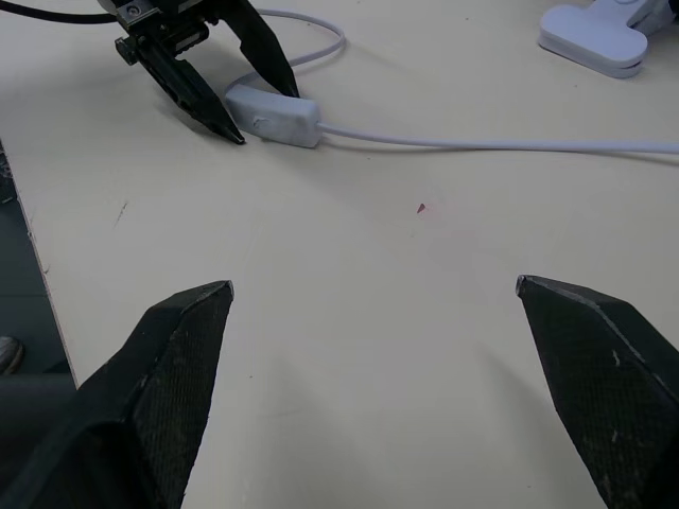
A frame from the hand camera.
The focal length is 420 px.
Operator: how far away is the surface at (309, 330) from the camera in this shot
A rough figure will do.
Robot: approximately 17 cm
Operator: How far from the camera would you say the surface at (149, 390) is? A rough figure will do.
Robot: approximately 6 cm
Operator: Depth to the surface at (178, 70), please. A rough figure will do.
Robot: approximately 24 cm
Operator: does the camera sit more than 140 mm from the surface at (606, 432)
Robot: no
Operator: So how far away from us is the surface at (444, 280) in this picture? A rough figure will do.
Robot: approximately 19 cm
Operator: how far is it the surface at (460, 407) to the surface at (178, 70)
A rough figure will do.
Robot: approximately 23 cm
